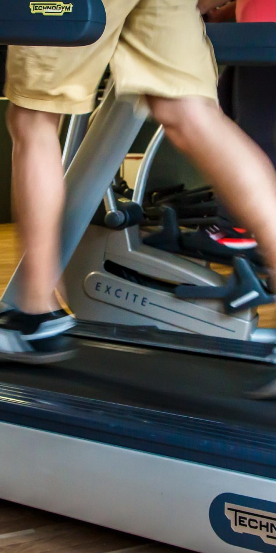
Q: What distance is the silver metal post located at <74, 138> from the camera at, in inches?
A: I'd say 82.9 inches.
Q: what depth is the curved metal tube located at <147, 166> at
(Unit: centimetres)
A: About 238.7 centimetres from the camera.
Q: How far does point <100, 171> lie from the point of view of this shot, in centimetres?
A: Roughly 179.8 centimetres.
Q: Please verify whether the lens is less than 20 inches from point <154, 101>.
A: nope
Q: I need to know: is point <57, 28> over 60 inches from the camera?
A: nope
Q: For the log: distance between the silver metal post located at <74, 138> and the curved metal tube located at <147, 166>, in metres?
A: That's roughly 0.334 metres.
